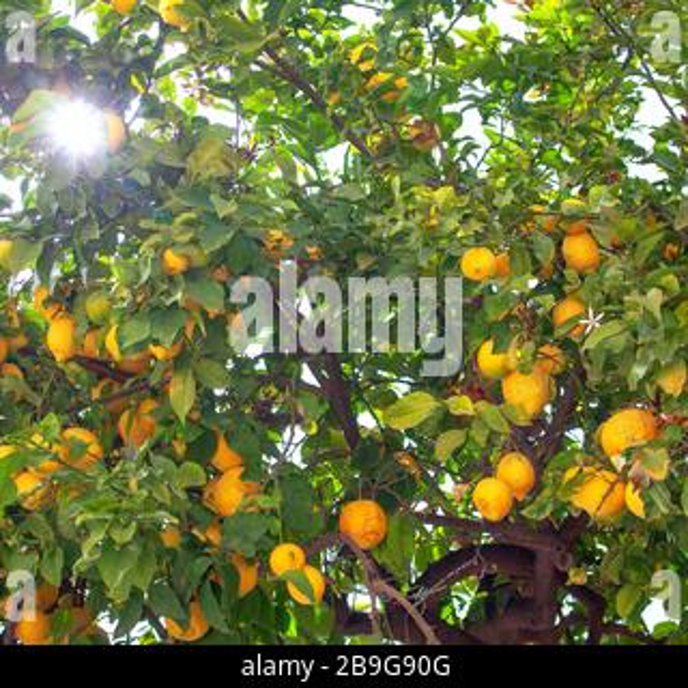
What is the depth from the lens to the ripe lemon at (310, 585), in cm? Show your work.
Opposite edges: (291, 598), (322, 573)
Real span across the view: about 6.5 cm
Span in the image = sqrt((322 - 291)^2 + (598 - 573)^2) = 40 px
Focal length: about 1450 px
Distance = focal length * real span / span in the image = 1450 * 6.5 / 40 = 235.6 cm
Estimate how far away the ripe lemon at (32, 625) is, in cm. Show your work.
Opposite edges: (15, 627), (50, 627)
Real span across the view: about 6.5 cm
Span in the image = 50 - 15 = 35 px
Distance = focal length * real span / span in the image = 1450 * 6.5 / 35 = 269.3 cm
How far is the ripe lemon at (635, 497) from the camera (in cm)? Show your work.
Opposite edges: (631, 481), (638, 517)
Real span across the view: about 5.7 cm
Span in the image = sqrt((638 - 631)^2 + (517 - 481)^2) = 37 px
Distance = focal length * real span / span in the image = 1450 * 5.7 / 37 = 223.4 cm
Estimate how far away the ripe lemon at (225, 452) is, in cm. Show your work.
Opposite edges: (222, 433), (222, 472)
Real span across the view: about 6.9 cm
Span in the image = 472 - 433 = 39 px
Distance = focal length * real span / span in the image = 1450 * 6.9 / 39 = 256.5 cm
